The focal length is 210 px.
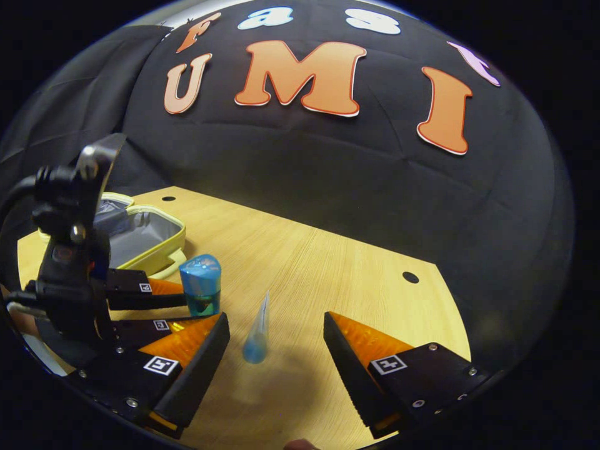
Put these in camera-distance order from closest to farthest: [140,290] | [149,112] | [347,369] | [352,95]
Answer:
[347,369] < [140,290] < [352,95] < [149,112]

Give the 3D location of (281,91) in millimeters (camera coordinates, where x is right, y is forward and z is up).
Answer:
(-36, 444, 421)

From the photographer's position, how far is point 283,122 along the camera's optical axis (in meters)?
0.494

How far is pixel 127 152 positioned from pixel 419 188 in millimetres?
1238

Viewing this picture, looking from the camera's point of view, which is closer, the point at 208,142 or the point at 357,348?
the point at 357,348

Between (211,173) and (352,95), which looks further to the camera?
(211,173)

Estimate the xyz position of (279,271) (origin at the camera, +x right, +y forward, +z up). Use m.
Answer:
(-0.041, 0.399, -0.107)

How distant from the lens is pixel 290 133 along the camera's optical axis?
50.5cm

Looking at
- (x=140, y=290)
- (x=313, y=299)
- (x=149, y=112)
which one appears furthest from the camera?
(x=149, y=112)

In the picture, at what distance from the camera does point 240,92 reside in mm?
474

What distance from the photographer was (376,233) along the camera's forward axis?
0.573 meters

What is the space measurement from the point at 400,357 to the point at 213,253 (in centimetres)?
41.2

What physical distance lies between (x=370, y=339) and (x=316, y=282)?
0.295 meters

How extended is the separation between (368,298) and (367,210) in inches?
11.18

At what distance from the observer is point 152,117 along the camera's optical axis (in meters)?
0.590

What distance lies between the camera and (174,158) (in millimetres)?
664

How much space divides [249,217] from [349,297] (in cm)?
39.6

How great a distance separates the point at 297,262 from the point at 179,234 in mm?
256

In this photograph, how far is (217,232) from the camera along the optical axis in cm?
49.0

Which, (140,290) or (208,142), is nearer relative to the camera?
(140,290)

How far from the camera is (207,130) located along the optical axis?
1.859 ft

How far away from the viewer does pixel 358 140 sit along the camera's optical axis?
461mm

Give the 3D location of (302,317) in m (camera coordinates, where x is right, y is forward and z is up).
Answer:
(0.008, 0.298, -0.169)
